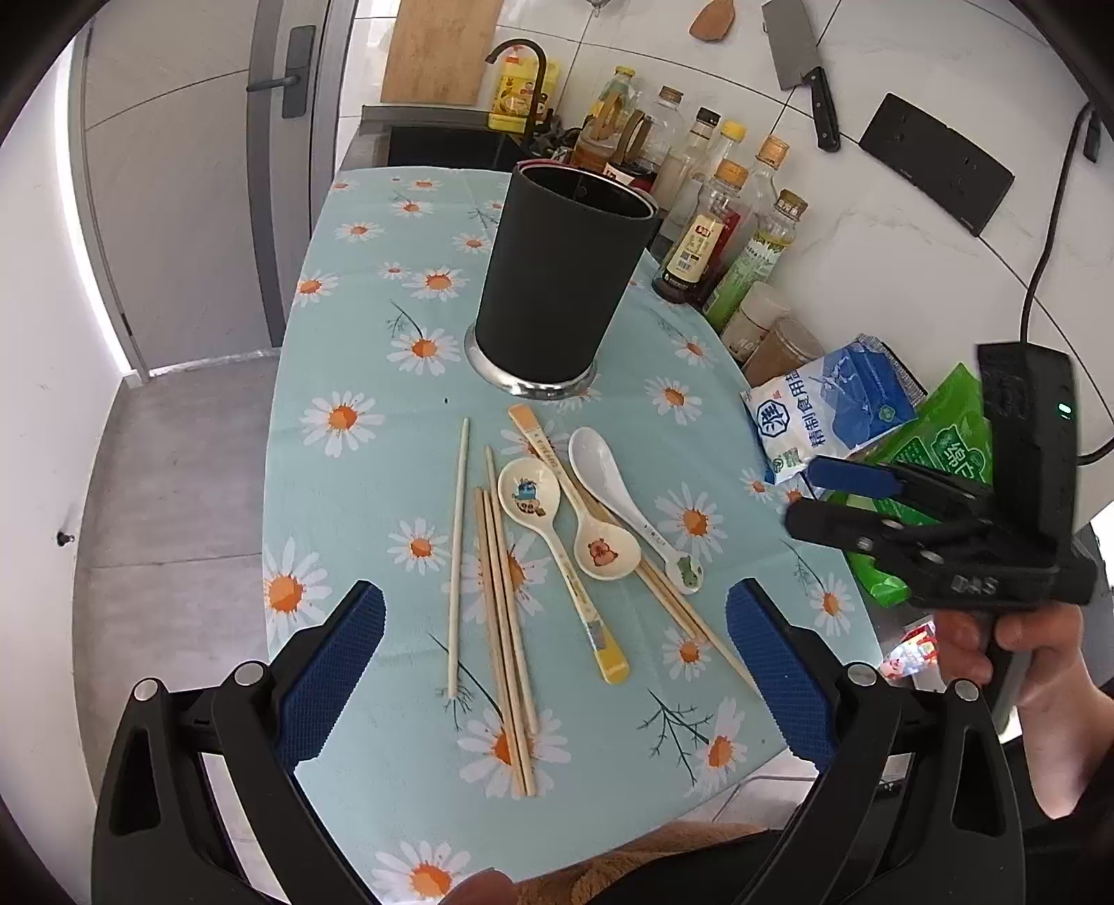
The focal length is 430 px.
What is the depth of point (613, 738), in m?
0.214
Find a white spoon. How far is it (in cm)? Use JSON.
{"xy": [590, 454], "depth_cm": 30.7}
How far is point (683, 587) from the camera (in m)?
0.280
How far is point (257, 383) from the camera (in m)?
1.247
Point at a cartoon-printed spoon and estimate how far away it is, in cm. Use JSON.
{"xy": [528, 482], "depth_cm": 28.7}
